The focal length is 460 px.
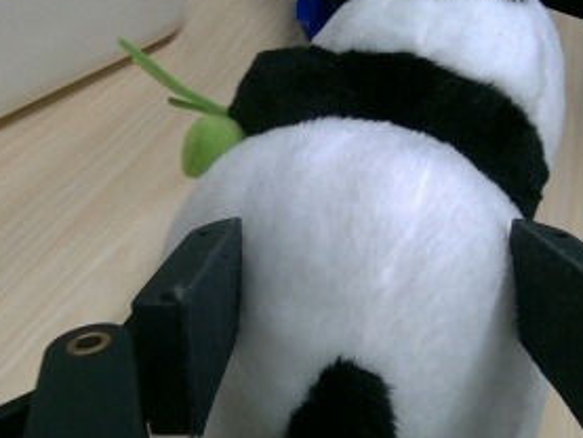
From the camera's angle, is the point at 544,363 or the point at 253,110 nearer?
the point at 544,363

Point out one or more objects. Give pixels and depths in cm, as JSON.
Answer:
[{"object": "plush", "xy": [384, 230], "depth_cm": 8.5}, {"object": "green leaf", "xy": [209, 144], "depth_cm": 14.0}]

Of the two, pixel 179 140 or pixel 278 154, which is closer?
pixel 278 154

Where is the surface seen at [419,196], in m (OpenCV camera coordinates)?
(0.025, -0.004, 0.087)

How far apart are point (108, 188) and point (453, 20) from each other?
0.195m

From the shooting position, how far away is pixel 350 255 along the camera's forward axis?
85 mm

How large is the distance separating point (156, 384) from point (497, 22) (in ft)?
0.454

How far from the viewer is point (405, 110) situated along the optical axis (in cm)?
13.0

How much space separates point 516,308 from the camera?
0.294 ft

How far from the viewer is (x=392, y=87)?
0.133 m

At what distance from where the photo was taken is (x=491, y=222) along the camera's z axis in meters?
0.092

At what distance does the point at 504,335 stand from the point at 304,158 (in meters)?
0.055

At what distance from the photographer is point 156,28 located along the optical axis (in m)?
0.320

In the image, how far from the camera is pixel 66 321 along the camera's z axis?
0.209 meters

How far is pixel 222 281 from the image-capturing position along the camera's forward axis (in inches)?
3.41

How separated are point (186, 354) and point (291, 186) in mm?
41

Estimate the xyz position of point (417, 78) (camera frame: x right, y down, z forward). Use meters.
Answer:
(0.037, -0.041, 0.132)

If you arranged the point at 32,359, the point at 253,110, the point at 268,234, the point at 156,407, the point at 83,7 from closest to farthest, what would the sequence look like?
the point at 156,407, the point at 268,234, the point at 253,110, the point at 32,359, the point at 83,7
